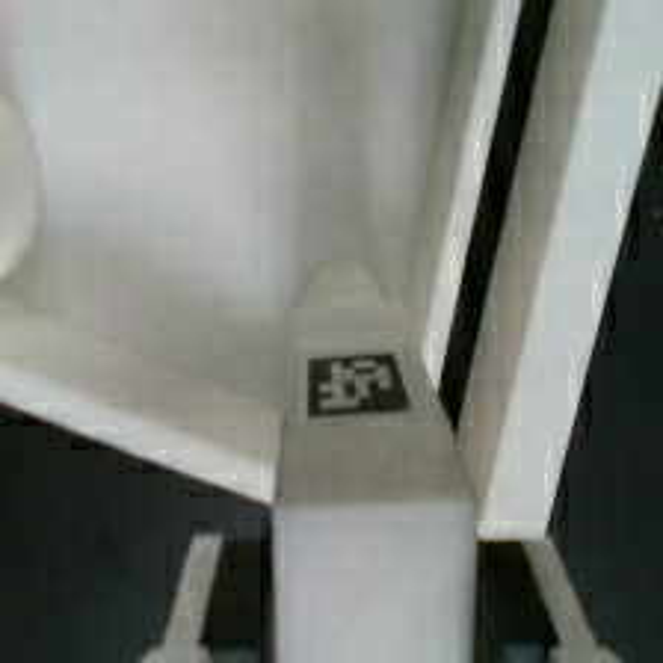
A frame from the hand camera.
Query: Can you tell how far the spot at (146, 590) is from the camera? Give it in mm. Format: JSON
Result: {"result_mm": 174}
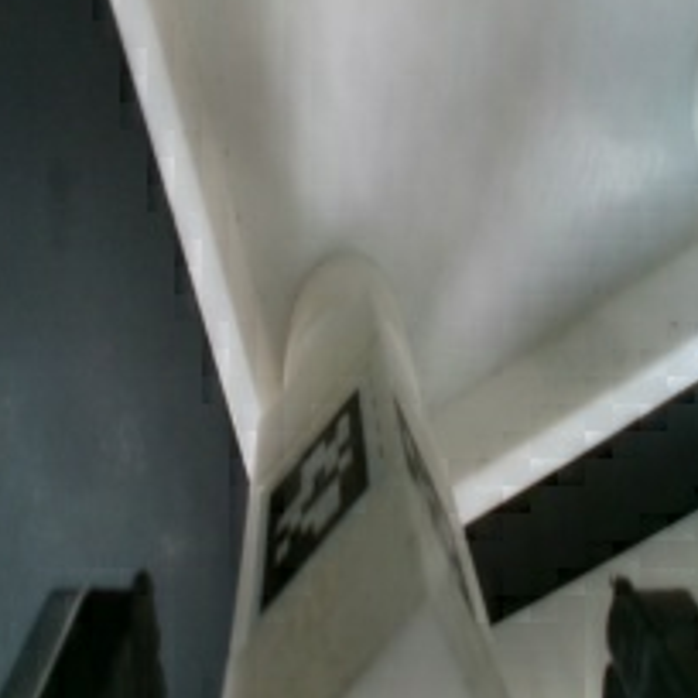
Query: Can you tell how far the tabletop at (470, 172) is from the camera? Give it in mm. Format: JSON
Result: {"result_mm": 145}
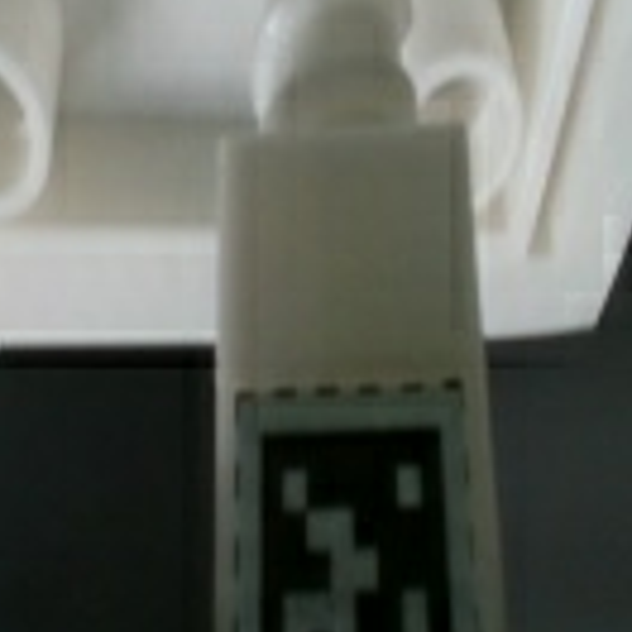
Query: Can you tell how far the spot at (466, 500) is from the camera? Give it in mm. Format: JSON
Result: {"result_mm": 82}
